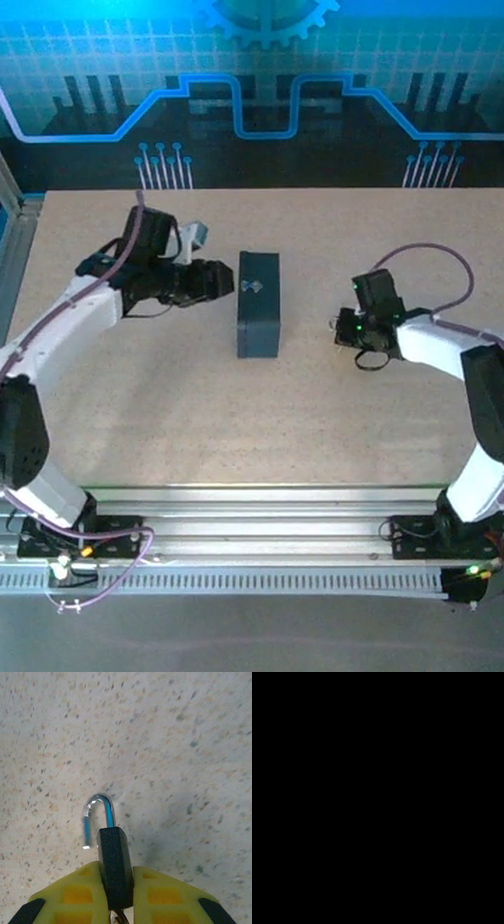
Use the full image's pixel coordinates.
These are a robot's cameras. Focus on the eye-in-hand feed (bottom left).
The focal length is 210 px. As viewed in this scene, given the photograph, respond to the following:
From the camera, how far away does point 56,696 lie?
0.14 m

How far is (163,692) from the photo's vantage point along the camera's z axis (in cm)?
12.1

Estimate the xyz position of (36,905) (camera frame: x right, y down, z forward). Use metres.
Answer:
(-0.027, 0.032, 0.059)

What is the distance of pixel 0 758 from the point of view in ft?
0.49

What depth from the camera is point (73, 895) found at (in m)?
0.07

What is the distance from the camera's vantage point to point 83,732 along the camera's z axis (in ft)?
0.44

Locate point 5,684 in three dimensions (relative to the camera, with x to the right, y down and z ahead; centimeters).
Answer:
(-9.3, -8.7, 15.4)

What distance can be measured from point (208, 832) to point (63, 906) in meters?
0.08

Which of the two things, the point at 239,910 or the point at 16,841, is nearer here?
the point at 239,910

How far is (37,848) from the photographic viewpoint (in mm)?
135

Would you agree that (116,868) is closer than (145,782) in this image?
Yes

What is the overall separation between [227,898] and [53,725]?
14.8cm

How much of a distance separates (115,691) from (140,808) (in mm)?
76

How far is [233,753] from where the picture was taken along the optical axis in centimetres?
10.9

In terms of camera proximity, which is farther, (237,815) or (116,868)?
(237,815)

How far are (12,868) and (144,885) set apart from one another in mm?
111

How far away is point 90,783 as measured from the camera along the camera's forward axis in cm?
12.9
